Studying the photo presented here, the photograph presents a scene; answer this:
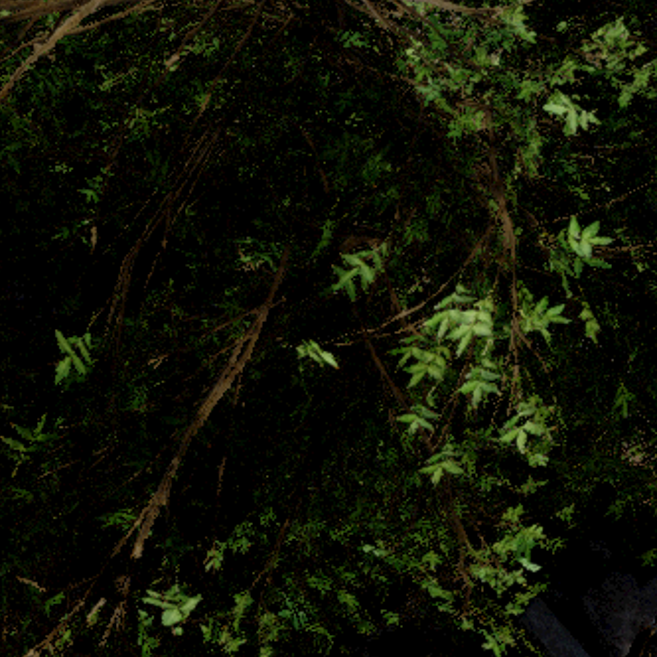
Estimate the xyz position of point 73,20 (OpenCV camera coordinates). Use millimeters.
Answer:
(-376, -447, 911)

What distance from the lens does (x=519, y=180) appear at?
2335mm

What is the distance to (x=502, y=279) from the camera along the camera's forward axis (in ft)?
6.62

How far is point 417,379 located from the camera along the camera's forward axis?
4.62 ft

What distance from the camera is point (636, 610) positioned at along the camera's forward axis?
17.4 feet

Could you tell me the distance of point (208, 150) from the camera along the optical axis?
1.44 meters

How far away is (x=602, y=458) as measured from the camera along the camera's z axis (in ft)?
9.11

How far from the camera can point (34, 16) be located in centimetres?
99

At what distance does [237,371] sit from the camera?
4.05 ft

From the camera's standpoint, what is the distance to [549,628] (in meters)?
4.67
